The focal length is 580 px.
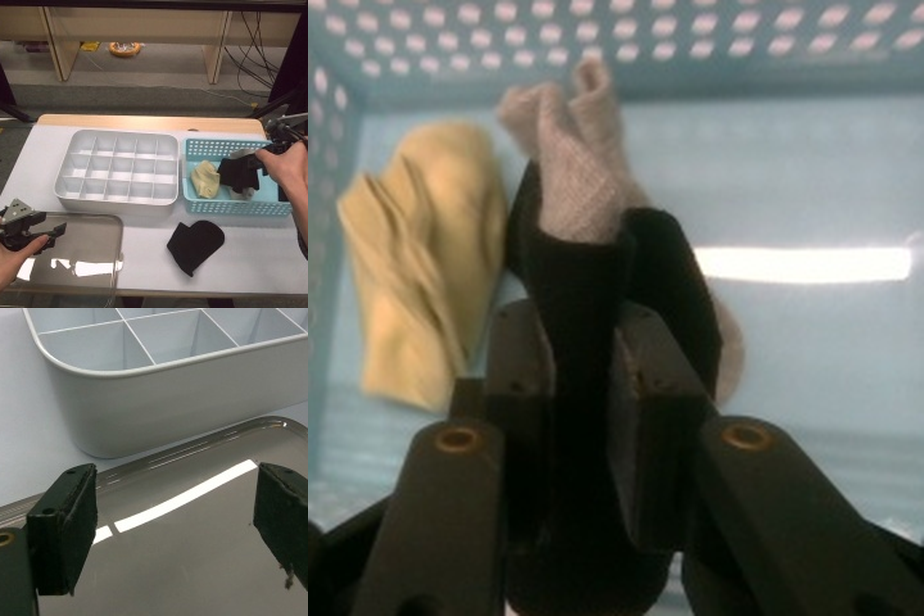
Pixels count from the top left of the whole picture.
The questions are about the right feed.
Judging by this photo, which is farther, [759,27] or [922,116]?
[922,116]

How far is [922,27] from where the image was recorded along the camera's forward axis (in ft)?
0.737

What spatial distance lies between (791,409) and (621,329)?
0.167 m

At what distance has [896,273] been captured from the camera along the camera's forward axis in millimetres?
248

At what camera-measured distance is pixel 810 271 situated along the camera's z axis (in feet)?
0.824

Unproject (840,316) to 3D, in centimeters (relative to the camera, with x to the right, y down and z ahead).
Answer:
(8.7, 0.3, 24.8)

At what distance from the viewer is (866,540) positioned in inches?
2.31

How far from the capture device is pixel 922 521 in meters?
0.235

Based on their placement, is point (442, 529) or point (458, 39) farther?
point (458, 39)

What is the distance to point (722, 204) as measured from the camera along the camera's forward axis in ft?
0.844

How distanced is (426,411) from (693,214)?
0.147m

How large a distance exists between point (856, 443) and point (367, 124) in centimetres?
26.2

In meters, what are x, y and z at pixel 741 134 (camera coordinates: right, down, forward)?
(0.052, -0.074, 0.259)

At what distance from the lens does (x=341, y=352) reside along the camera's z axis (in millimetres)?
259

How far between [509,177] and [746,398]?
0.464 feet

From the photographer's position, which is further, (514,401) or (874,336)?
(874,336)

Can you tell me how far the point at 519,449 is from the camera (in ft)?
0.251
